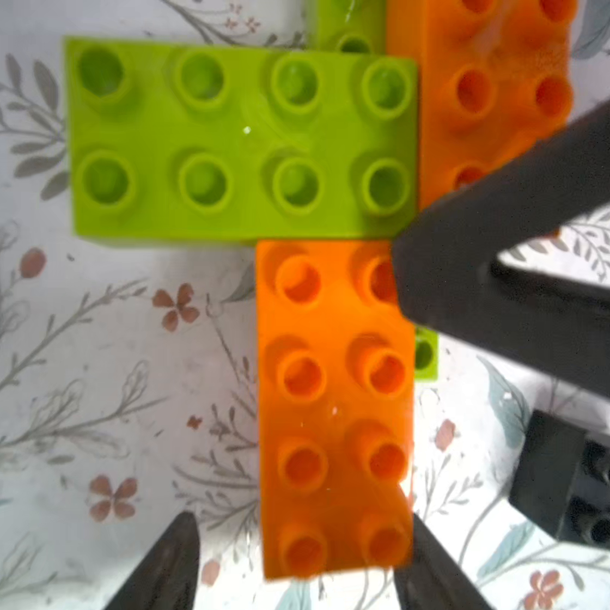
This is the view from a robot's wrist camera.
To bring the tool in line with the lime green brick seen at (226, 144), nudge it left.
To bring the tool in line with the orange brick seen at (488, 50), nudge it right.
Along the camera's viewing axis, the orange brick seen at (488, 50) is 6.7 centimetres out.
